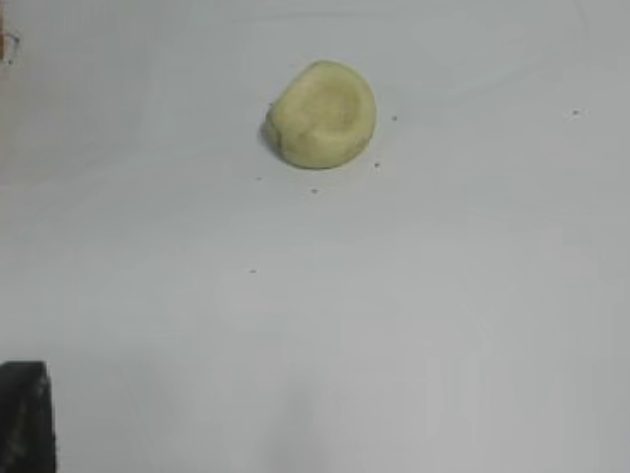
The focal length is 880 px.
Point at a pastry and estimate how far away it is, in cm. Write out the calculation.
Pixel: (321, 114)
Edge pixels: (283, 160), (365, 79)
Apparent span = √((365 − 283)² + (160 − 79)²) = 115 px
Physical span ≈ 6.3 cm
Depth = focal length × physical span / apparent span = 880 × 6.3 / 115 = 48.2 cm
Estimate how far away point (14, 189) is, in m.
0.497
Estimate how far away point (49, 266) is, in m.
0.455
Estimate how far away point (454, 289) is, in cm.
42.1
